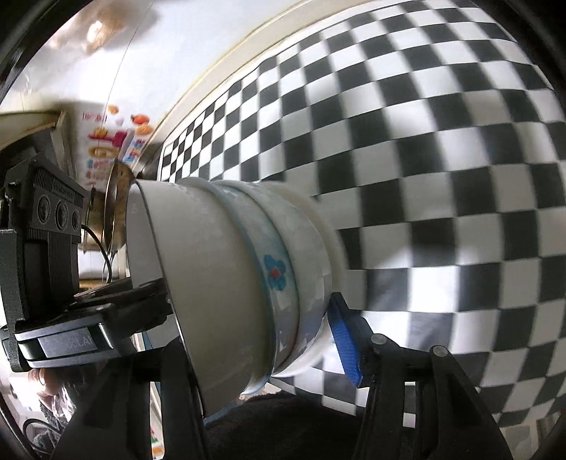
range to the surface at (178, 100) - 43.0 centimeters
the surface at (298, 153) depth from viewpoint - 25.5 centimeters
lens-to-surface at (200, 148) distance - 41.9 centimeters
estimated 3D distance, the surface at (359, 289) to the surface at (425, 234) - 8.8 centimeters
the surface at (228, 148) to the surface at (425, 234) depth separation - 18.2 centimeters
